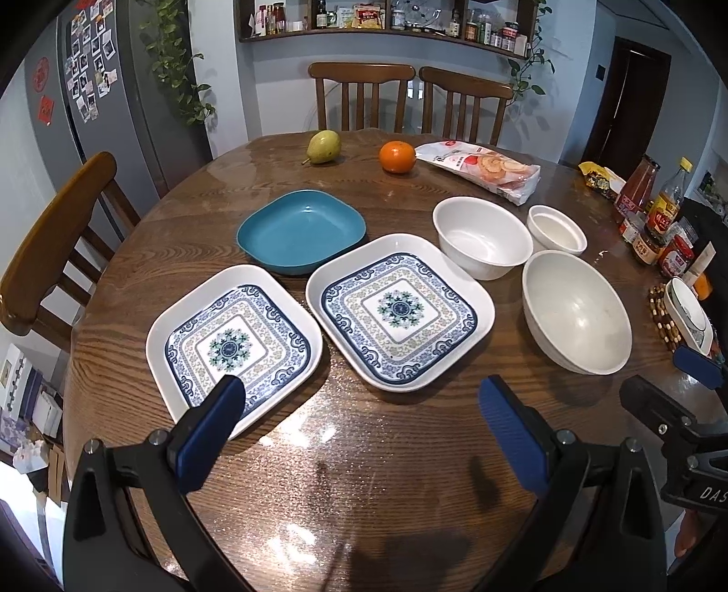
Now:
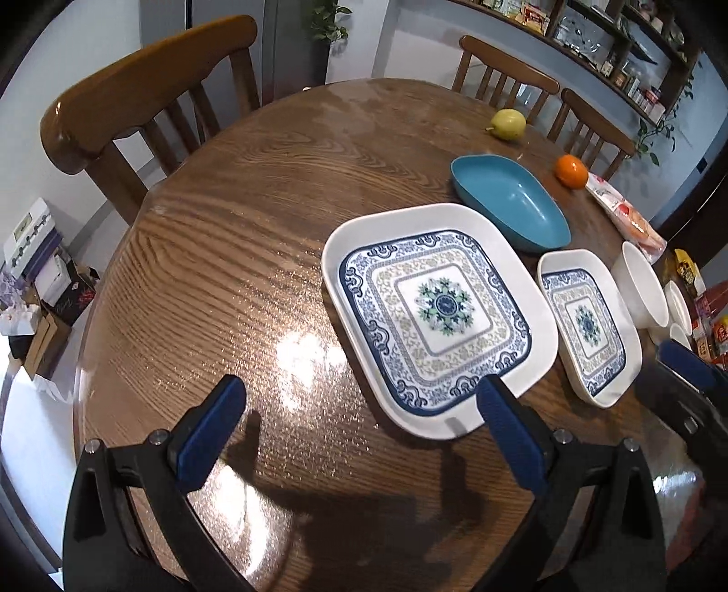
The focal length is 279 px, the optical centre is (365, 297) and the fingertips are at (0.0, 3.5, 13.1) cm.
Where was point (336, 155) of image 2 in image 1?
[170, 260]
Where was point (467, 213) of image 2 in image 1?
[242, 268]
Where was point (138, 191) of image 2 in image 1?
[67, 331]
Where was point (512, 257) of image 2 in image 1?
[279, 289]
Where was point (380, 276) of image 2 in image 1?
[187, 345]
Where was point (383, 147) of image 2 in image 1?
[203, 235]
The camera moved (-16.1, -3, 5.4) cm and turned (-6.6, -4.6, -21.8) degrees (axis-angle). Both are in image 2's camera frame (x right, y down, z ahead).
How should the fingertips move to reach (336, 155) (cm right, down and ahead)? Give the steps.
Same point in image 1: (170, 260)
Lens distortion: too large to triangulate
Depth by eye ≈ 25.1 cm
Right of the camera ≈ -2.8 cm
Down from the camera ≈ -14.1 cm
From the fingertips = (right, down, depth) - fingertips = (-2.8, -14.1, 25.1) - (0.0, 3.5, 13.1) = (-2.8, -17.6, 12.0) cm
Between the fingers? no
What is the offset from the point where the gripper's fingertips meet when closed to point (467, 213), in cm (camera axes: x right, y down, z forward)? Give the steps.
Same point in image 1: (242, 268)
Lens distortion: too large to triangulate
Depth by eye ≈ 21.2 cm
Right of the camera ≈ 8.4 cm
Down from the camera ≈ -7.0 cm
From the fingertips = (right, down, depth) - fingertips = (8.4, -7.0, 21.2) - (0.0, 3.5, 13.1) = (8.4, -10.5, 8.1) cm
Between the fingers? no
